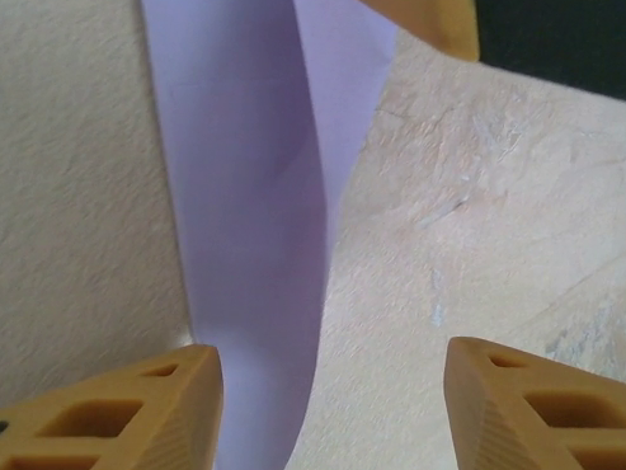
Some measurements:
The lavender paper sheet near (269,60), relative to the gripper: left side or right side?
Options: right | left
left
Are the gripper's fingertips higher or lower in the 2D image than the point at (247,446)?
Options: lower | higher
higher
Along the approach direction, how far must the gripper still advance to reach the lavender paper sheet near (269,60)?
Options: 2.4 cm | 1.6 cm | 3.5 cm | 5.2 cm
3.5 cm
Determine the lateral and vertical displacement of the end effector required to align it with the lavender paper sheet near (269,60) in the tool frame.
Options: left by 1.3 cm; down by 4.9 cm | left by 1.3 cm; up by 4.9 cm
left by 1.3 cm; up by 4.9 cm
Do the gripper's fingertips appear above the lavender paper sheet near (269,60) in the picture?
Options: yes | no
no
